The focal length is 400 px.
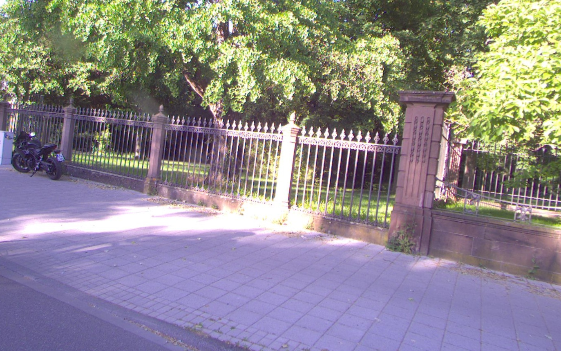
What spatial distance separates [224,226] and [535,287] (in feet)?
16.2

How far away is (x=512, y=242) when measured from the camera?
678cm

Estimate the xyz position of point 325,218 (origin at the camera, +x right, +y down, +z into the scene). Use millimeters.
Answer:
(870, 804, 8064)

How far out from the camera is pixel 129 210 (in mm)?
8047

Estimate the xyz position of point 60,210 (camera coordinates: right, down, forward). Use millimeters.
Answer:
(-4224, 645, 7393)

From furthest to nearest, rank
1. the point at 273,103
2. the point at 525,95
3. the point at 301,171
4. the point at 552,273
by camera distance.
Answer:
the point at 273,103 > the point at 301,171 > the point at 552,273 > the point at 525,95

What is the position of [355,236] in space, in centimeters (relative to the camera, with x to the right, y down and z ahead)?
(139, 110, 781)

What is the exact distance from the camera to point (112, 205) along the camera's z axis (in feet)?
27.4

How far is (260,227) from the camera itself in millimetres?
7948

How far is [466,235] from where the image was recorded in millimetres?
7029

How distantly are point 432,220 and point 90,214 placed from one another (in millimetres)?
6160

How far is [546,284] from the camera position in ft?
21.2

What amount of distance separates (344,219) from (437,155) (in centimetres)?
204

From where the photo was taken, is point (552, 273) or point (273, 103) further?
point (273, 103)

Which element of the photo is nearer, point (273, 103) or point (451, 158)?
point (451, 158)

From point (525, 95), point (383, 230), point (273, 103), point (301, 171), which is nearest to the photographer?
point (525, 95)

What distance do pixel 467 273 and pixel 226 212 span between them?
15.9ft

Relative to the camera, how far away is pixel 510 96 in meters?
5.52

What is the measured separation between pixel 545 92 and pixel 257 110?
69.1ft

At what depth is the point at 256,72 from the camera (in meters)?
8.86

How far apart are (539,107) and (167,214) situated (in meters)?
6.38

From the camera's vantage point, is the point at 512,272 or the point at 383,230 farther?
the point at 383,230

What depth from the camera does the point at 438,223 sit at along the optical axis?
722cm
